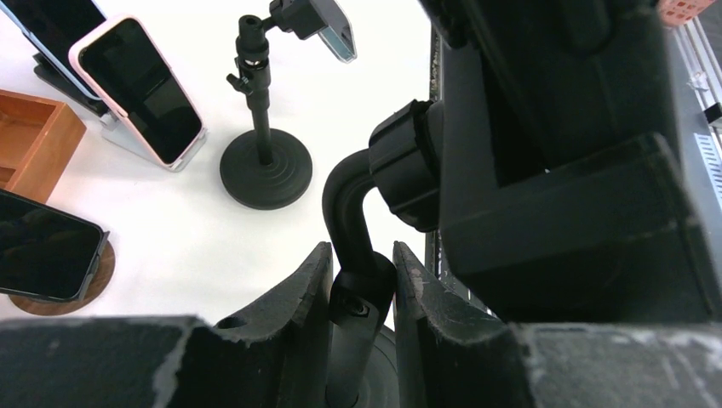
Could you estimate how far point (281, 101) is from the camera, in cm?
approx. 51.4 cm
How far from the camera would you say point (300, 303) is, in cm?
approx. 8.7 cm
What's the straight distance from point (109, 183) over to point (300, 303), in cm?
approx. 44.3 cm
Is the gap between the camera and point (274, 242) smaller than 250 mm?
no
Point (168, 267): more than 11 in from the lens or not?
yes
